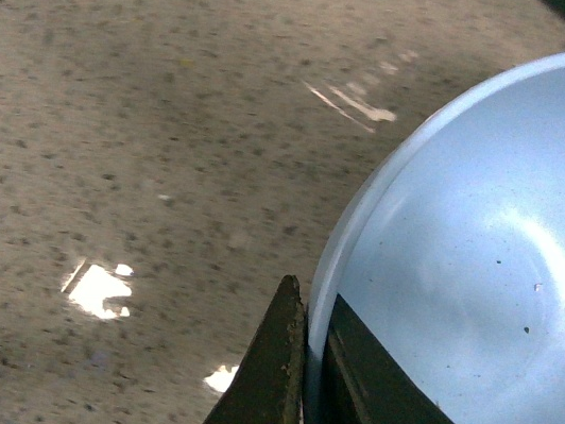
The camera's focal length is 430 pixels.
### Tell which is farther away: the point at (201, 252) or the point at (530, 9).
the point at (530, 9)

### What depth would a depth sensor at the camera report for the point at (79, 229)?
11.8 centimetres

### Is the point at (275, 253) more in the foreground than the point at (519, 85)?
no

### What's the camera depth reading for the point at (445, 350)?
12.9 centimetres

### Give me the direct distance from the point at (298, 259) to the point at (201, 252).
3.1 centimetres

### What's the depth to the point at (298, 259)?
13.5 centimetres

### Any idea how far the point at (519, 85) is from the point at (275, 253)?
7.7 centimetres

